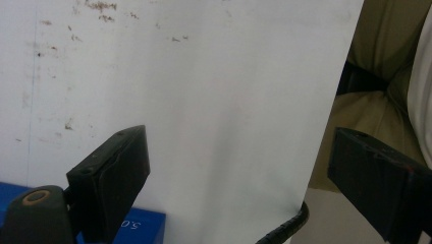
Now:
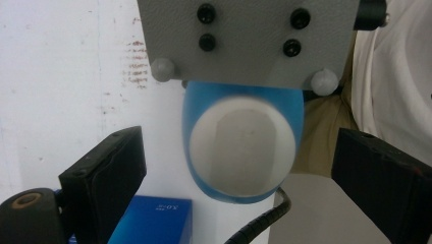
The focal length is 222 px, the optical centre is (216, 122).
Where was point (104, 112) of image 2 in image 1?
[39, 53]
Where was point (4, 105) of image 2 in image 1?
out of view
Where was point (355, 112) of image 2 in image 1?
[415, 111]
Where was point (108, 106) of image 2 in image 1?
[46, 44]
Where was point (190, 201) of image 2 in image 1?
[163, 215]
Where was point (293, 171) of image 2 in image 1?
[311, 185]
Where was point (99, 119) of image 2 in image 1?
[29, 64]
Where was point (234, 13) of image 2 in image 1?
moved
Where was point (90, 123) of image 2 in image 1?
[12, 69]
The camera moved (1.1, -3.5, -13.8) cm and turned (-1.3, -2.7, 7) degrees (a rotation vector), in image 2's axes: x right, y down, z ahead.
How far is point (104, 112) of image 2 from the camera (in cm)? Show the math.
Match in image 1: (39, 53)
Lens distortion: small
With the camera's turn undone = (39, 53) rotated by (1.3, 2.7, -7) degrees = (47, 71)
Disparity in x = 47 - 104 = -57 px
Pixels from centre = 47 - 216 = -169 px
Depth = (focal length * move right - pixels from centre * move ahead) / disparity = (222 * 1.1 - (-169) * (-13.8)) / (-57) = (244.2 - 2332.2) / (-57) = -2088 / (-57) = 36.6 cm
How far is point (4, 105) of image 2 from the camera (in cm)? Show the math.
Match in image 1: out of view, so can't triangulate
Depth ~ 36.9 cm
